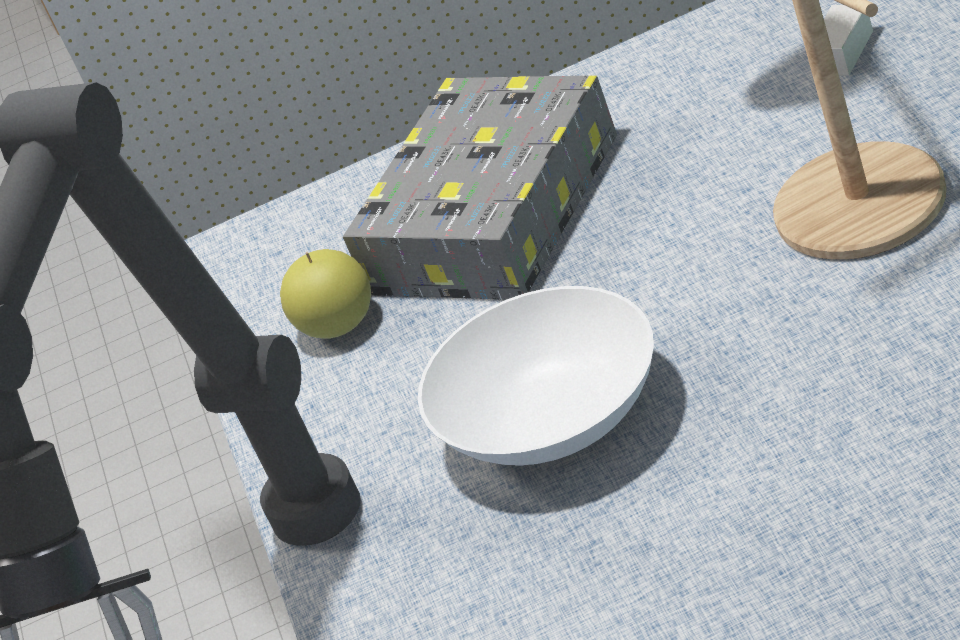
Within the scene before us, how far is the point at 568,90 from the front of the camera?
6.577 ft

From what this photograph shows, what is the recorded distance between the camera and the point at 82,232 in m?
4.021

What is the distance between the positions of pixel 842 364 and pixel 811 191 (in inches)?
7.93

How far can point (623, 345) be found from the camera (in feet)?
5.869

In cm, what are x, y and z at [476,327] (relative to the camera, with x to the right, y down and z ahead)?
(-0.3, 0.6, 182.6)

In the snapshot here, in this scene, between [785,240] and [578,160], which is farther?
[578,160]

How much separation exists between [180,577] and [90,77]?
1108mm

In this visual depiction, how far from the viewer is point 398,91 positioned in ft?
7.953

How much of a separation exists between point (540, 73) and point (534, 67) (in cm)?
1.1

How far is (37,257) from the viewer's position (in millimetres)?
1465

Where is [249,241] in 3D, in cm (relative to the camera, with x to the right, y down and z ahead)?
(-20.8, -7.1, 210.3)

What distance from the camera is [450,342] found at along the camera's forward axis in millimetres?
1815

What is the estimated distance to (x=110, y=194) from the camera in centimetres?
151.5

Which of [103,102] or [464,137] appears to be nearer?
[103,102]

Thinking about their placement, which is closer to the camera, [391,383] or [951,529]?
[951,529]

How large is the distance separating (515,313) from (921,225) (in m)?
0.323

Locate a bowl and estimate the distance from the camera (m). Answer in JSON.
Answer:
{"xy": [537, 375], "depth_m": 1.822}

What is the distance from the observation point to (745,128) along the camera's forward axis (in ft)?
6.550
